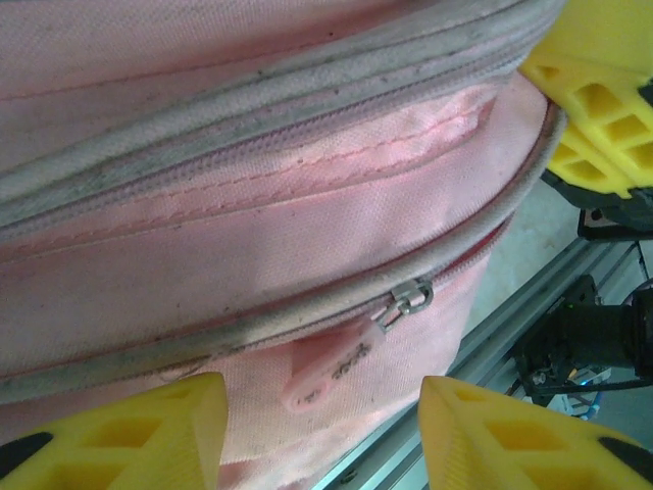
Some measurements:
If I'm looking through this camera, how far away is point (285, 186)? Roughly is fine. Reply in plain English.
In camera coordinates, point (285, 186) has a depth of 8 cm.
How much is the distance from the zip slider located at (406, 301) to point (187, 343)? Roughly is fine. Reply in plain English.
Measured in 3D, the distance from the zip slider located at (406, 301) to point (187, 343) is 5 cm.
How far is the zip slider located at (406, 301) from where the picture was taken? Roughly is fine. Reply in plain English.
Relative to the camera, the zip slider located at (406, 301) sits at a depth of 10 cm.
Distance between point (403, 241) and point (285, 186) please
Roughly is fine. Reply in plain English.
The estimated distance from point (285, 186) to point (403, 241) is 3 cm.
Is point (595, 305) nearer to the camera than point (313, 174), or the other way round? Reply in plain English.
Of point (313, 174) and point (595, 305), the shallower in depth is point (313, 174).
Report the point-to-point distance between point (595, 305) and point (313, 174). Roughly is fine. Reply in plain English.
distance from point (595, 305) to point (313, 174) is roughly 44 cm
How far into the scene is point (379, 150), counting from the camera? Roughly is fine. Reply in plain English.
The estimated depth of point (379, 150) from the camera is 9 cm.
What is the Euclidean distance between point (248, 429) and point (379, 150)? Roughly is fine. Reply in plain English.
The vector from point (248, 429) to point (379, 150) has a length of 7 cm.
